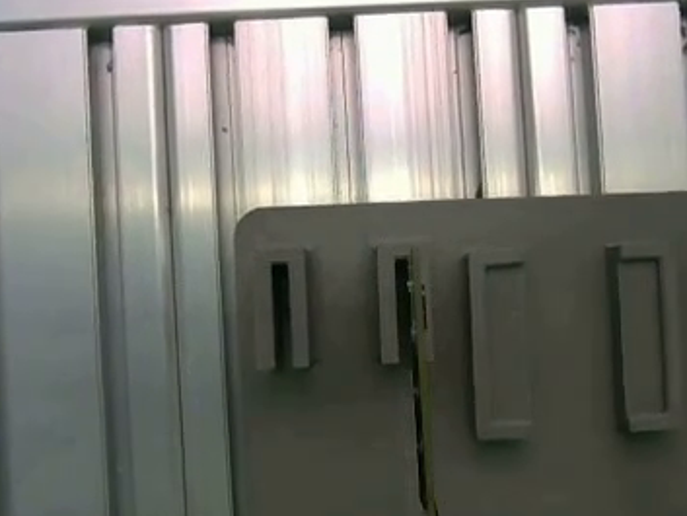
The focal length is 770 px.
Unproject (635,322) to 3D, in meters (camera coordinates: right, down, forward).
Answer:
(0.091, 0.020, 0.236)

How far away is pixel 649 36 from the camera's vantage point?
25.7 centimetres

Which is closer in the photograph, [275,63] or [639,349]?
[639,349]

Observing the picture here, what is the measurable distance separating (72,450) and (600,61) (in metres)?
0.216

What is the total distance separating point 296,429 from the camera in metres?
0.245

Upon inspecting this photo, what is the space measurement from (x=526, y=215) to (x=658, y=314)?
0.169 feet

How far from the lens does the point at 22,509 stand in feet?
0.827

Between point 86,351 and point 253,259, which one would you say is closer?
point 253,259

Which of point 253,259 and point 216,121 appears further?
point 216,121

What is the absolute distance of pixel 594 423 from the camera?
0.242 m

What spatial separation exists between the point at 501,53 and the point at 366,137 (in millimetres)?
54

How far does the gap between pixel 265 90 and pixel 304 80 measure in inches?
0.52

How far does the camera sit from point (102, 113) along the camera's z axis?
263 millimetres

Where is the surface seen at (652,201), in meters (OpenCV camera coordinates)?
(0.101, -0.018, 0.246)

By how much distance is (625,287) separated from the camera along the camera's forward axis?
0.776 feet

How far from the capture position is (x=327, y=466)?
244 mm

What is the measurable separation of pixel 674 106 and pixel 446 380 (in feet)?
0.395

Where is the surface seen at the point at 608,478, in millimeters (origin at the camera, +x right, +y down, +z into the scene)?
(85, 71, 242)

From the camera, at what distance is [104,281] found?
0.257 metres

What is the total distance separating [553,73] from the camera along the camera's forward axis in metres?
0.257

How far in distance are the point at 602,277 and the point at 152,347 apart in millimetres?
147
